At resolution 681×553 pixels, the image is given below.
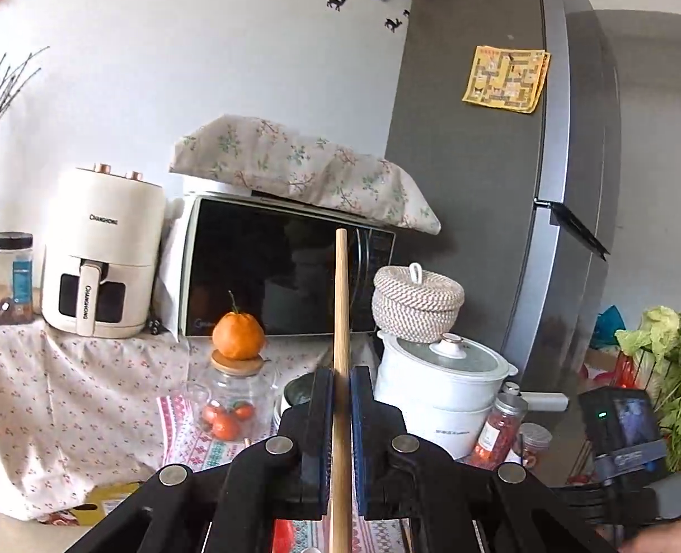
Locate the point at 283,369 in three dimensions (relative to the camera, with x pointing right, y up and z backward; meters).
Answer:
(-0.127, -0.206, -0.734)

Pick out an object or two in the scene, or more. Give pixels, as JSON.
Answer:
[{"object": "light wooden chopstick", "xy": [341, 303]}]

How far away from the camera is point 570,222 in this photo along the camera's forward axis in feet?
2.349

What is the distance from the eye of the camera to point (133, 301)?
1.795 ft

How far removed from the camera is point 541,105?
658mm

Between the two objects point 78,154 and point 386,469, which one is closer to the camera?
point 386,469

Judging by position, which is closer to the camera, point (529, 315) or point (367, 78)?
point (529, 315)

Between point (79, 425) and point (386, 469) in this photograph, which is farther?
point (79, 425)

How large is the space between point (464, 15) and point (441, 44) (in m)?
0.139

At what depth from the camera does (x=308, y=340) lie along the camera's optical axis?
0.762 meters

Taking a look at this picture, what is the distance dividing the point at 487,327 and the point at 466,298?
0.096m

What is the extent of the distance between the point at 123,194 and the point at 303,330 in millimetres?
448

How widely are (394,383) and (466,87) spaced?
32.88 inches

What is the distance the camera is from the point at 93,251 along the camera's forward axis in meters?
0.471

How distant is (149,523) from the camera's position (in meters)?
0.050

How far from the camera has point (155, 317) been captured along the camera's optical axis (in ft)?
2.018

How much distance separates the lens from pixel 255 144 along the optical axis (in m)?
0.532

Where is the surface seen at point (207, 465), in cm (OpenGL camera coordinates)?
(-18.8, -26.5, -40.5)
